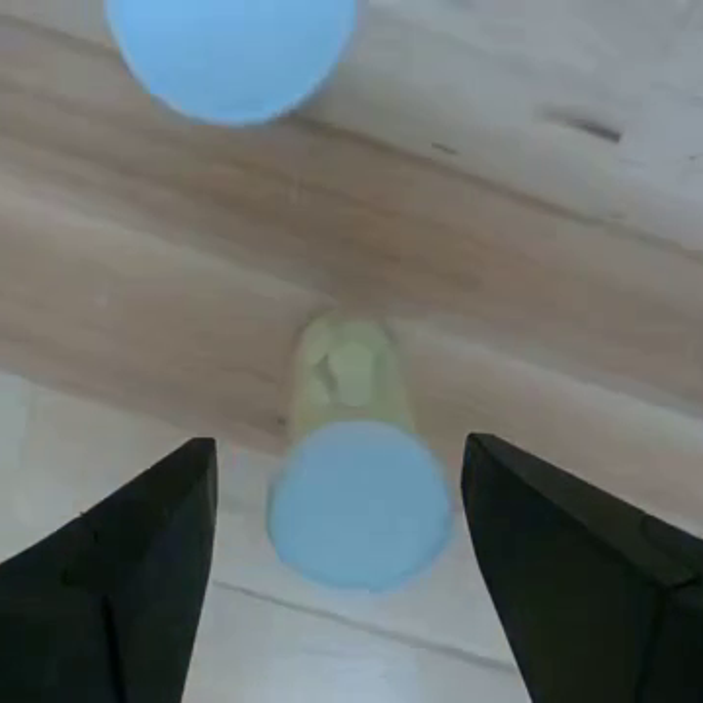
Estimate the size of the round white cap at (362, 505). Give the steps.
Real span ~ 2.4 cm
Edges: (270, 505), (450, 505)
Apparent span = 450 - 270 = 180 px
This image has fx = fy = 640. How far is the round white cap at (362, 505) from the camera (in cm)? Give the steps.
Depth = focal length * real span / apparent span = 640 * 2.4 / 180 = 8.5 cm
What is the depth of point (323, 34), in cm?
6.1
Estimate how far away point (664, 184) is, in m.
0.125
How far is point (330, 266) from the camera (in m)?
0.135
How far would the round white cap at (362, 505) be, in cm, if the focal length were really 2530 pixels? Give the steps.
Depth = focal length * real span / apparent span = 2530 * 2.4 / 180 = 33.7 cm
